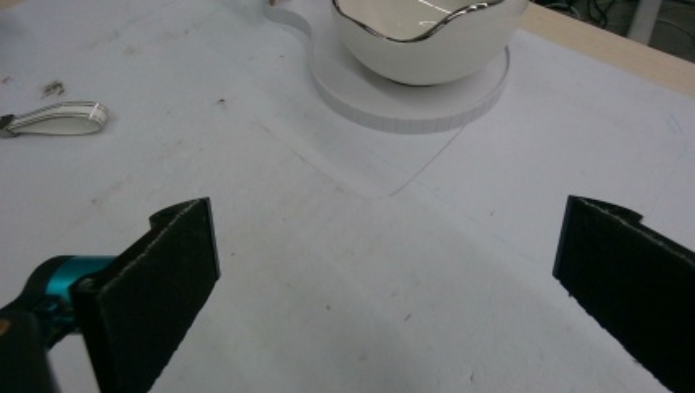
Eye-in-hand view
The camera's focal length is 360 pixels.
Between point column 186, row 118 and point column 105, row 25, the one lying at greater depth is point column 105, row 25.
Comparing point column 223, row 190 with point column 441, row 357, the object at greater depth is point column 223, row 190.
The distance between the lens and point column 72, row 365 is 18.9 centimeters.
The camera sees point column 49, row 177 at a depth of 25.8 centimeters.
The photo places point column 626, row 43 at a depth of 34.4 centimeters.
